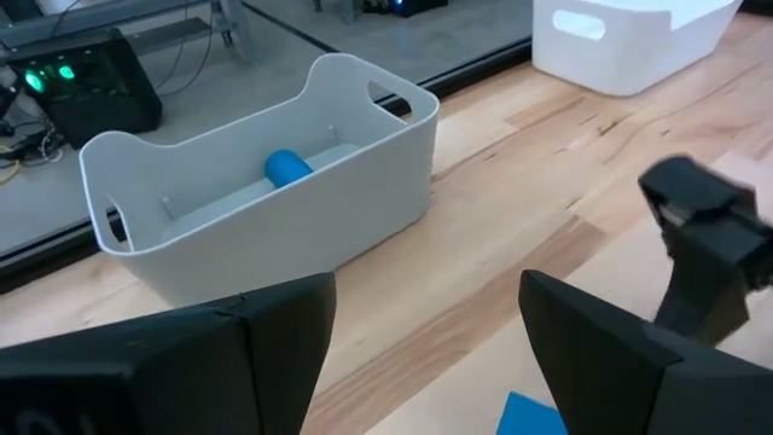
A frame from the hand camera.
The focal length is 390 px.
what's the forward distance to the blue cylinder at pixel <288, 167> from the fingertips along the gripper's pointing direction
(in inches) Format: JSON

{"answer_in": 8.3}

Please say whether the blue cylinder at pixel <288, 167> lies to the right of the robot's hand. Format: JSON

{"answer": false}

